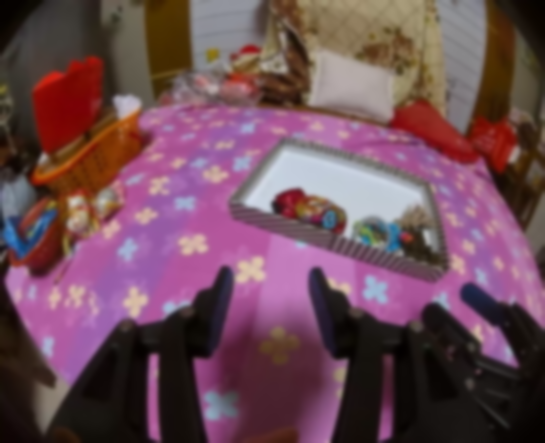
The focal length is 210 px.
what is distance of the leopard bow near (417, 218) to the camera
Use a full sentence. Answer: In camera coordinates, the leopard bow near (417, 218) has a depth of 282 mm.
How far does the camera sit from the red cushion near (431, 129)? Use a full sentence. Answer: The range from the camera to the red cushion near (431, 129) is 584 mm.
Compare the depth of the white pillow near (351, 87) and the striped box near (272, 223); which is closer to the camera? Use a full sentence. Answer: In this photo, of the white pillow near (351, 87) and the striped box near (272, 223), the one closer to the camera is the striped box.
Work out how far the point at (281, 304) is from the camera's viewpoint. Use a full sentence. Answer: Seen from the camera, the point at (281, 304) lies at a depth of 224 mm.
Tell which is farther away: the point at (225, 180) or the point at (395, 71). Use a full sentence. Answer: For the point at (225, 180) versus the point at (395, 71), the deeper object is the point at (395, 71).
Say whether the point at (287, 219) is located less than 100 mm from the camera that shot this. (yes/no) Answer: no
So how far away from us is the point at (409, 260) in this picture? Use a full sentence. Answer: The point at (409, 260) is at a depth of 219 mm.
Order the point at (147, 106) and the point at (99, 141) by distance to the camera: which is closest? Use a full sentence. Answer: Weighing the point at (147, 106) against the point at (99, 141) for camera distance, the nearer is the point at (99, 141).
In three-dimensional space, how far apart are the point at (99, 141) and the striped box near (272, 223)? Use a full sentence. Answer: The estimated distance from the striped box near (272, 223) to the point at (99, 141) is 407 mm.
